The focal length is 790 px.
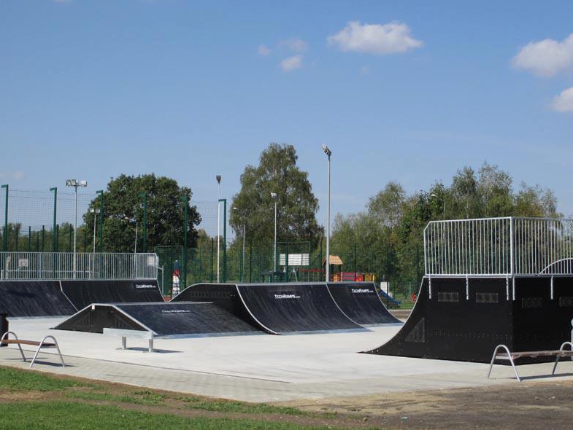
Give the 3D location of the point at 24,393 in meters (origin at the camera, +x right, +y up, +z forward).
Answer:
(-3.70, -2.53, 11.00)

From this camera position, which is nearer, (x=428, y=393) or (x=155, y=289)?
(x=428, y=393)

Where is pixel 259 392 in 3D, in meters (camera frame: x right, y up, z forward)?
(-0.41, -2.68, 11.82)

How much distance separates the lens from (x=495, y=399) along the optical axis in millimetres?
11072

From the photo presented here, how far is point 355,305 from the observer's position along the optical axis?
92.2ft

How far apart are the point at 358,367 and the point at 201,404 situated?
5680 millimetres

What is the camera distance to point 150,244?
68499 millimetres

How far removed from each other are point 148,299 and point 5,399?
2148cm

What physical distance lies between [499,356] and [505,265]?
2631 millimetres

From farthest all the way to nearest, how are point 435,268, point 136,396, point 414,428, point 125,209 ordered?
point 125,209, point 435,268, point 136,396, point 414,428

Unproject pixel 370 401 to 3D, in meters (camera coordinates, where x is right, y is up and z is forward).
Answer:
(1.15, -2.57, 10.81)

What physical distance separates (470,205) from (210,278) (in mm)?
27318

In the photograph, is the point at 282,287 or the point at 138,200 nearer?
the point at 282,287

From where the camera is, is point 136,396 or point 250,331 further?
point 250,331

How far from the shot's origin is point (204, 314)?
23633mm

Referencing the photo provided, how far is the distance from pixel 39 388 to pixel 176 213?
61.7m

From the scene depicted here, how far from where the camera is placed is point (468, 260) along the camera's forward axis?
55.1ft

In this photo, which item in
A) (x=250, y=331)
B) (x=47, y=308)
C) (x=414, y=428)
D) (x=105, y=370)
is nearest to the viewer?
(x=414, y=428)

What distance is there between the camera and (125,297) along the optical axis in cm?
3092

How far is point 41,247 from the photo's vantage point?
121 feet

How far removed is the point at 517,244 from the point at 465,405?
266 inches

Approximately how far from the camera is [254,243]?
229 feet

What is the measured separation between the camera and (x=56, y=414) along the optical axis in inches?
358
